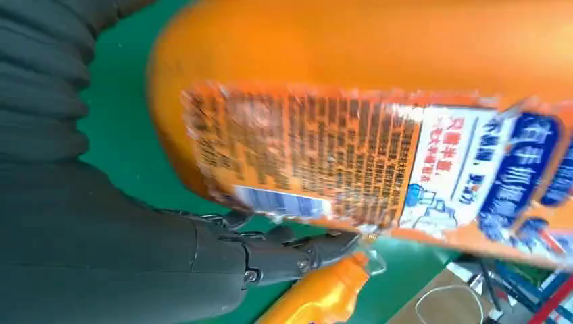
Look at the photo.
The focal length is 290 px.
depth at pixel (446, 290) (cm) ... 69
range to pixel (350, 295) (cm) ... 37
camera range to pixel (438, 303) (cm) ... 68
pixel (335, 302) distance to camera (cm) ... 36
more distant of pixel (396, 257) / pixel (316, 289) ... pixel (396, 257)
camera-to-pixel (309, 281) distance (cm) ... 37
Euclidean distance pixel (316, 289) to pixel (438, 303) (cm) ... 48
